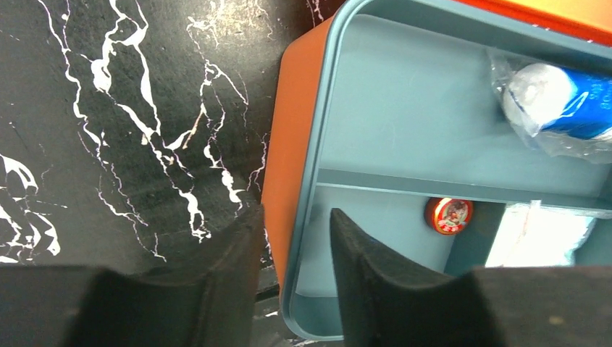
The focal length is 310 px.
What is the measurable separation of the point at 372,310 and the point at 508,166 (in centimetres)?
15.7

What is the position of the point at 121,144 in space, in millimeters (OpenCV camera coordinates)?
(-133, -21, 221)

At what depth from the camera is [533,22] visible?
5.68 inches

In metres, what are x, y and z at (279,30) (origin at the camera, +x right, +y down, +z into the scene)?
(-0.019, -0.104, 0.226)

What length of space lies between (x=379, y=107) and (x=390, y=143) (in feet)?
0.062

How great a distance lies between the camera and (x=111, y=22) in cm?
19.9

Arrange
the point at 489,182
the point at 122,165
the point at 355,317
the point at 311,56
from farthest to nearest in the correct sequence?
the point at 122,165
the point at 489,182
the point at 311,56
the point at 355,317

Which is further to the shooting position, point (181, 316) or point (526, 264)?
point (526, 264)

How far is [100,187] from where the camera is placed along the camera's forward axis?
22.6 cm

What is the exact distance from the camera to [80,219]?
9.00 inches

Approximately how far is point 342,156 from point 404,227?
0.192 ft

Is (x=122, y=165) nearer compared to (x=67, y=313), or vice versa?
(x=67, y=313)

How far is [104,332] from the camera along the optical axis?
0.108ft

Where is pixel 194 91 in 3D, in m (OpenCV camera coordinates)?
(-0.080, -0.059, 0.223)

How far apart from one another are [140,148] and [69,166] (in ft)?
0.164

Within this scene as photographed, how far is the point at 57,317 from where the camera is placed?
29mm

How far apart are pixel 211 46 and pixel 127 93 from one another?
0.217 feet

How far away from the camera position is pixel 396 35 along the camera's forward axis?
143 millimetres

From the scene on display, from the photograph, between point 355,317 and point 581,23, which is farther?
point 581,23

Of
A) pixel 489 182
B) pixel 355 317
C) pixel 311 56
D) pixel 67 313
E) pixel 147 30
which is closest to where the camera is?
pixel 67 313

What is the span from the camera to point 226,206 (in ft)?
0.834

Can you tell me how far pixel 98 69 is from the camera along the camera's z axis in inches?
8.06

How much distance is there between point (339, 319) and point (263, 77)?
0.171 metres
